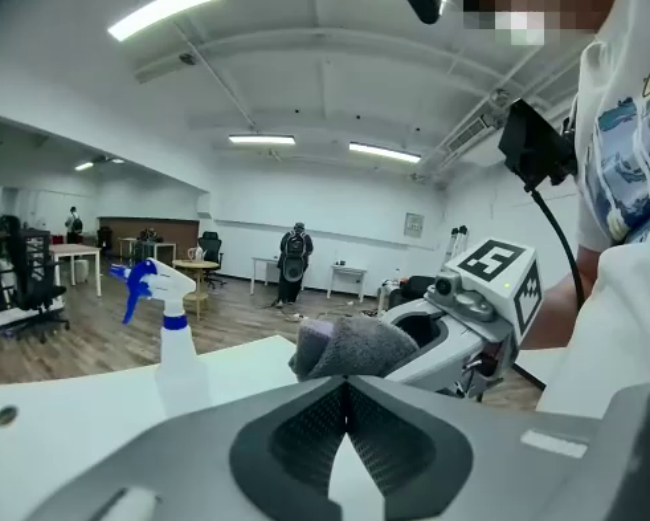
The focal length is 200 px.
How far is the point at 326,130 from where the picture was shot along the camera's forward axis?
3.258 meters

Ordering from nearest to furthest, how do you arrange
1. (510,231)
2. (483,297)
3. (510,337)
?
(510,337) → (483,297) → (510,231)

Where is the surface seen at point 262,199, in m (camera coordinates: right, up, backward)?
(-1.411, 1.387, -4.416)

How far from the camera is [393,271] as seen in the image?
436.6 centimetres

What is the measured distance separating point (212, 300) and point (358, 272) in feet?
9.420

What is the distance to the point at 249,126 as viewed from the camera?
3316 millimetres

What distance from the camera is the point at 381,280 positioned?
14.434 feet

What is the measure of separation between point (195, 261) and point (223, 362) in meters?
2.297

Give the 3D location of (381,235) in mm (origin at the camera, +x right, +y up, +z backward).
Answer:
(1261, 576, -4327)

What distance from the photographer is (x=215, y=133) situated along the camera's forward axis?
3514 mm

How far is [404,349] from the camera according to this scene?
0.426 feet

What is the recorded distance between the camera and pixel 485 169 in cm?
272.7

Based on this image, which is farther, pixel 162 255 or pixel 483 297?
pixel 162 255

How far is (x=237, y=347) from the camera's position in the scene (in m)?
0.575

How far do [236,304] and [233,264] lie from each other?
1.796 meters

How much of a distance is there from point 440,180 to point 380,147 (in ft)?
6.818

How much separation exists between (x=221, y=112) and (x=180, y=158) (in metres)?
1.211

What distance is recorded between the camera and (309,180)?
14.222 ft

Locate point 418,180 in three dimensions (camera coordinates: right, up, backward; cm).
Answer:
(209.1, 184.7, -411.4)

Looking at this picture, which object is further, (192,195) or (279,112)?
(192,195)

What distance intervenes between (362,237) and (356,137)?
6.725ft

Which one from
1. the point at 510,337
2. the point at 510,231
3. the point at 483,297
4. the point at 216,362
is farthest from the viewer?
the point at 510,231

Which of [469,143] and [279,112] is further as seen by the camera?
[279,112]
